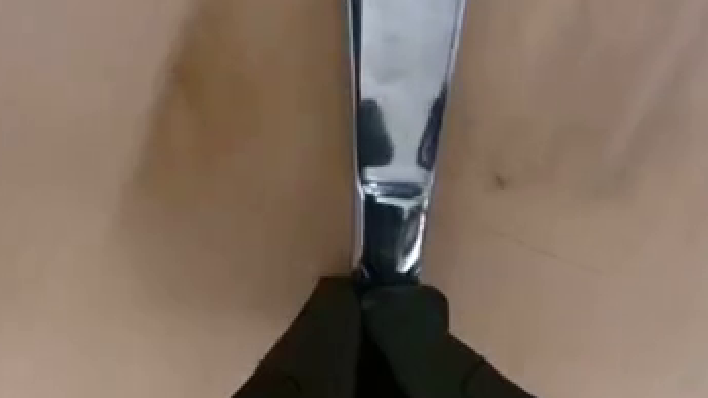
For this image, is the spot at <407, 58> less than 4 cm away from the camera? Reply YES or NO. NO
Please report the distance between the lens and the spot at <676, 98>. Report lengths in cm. 10.1 cm
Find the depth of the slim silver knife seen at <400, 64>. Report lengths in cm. 8.7 cm
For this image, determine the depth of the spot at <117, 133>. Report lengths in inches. 3.4 in
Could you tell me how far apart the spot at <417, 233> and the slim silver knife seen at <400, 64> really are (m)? 0.025 m
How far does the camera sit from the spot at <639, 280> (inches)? 4.3 in
